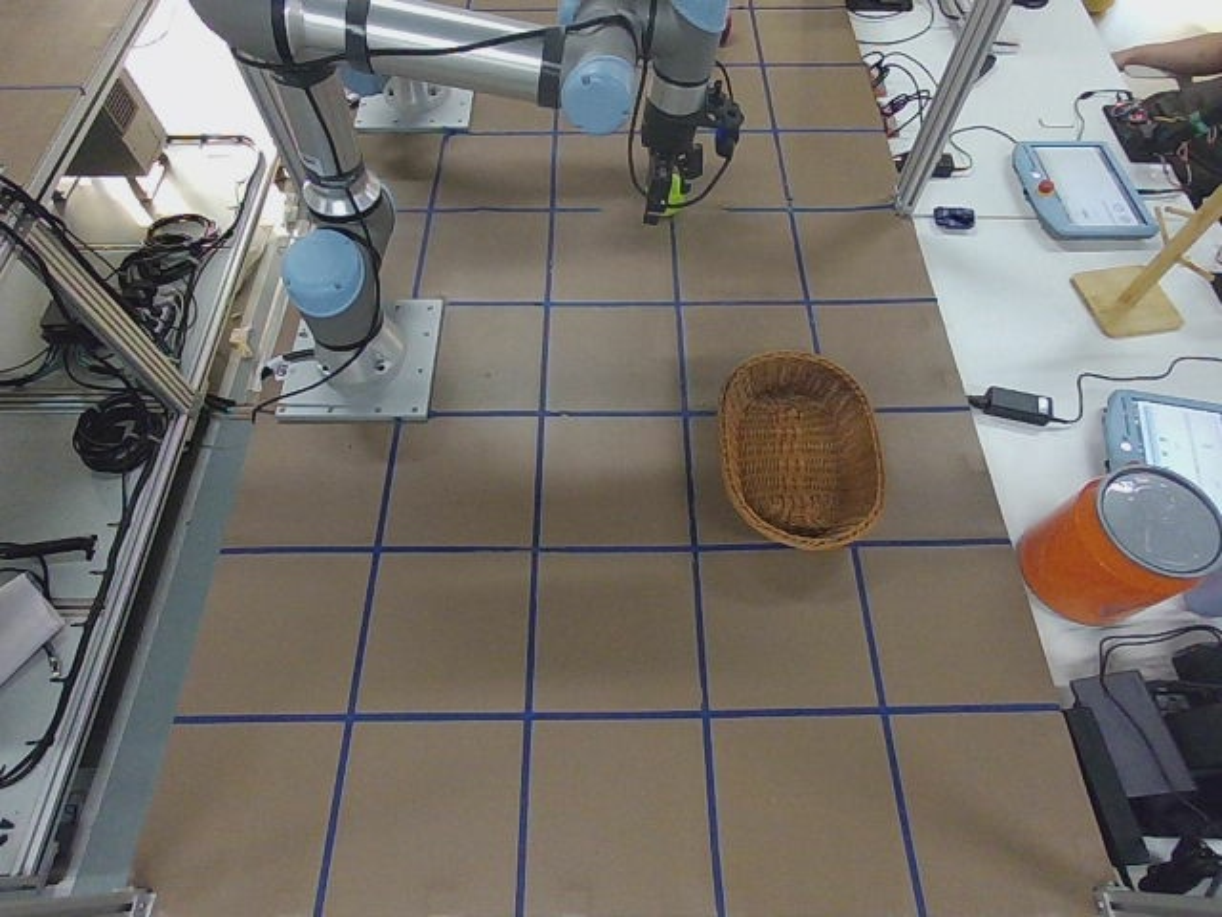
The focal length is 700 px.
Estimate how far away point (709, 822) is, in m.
0.886
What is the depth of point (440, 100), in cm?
155.9
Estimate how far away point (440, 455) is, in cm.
114.9
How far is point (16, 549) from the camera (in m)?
1.771
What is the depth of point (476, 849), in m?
0.872
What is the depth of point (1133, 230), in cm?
145.0
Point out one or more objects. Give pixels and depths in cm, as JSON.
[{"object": "aluminium frame post", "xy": [976, 41], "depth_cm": 110.1}, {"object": "aluminium frame rail", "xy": [27, 241], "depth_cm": 142.7}, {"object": "orange bucket", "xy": [1129, 541], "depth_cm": 92.1}, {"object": "wooden stand", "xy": [1138, 298], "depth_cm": 136.3}, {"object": "black laptop charger", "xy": [1032, 407], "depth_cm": 124.5}, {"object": "black equipment case", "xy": [1148, 751], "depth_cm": 90.2}]
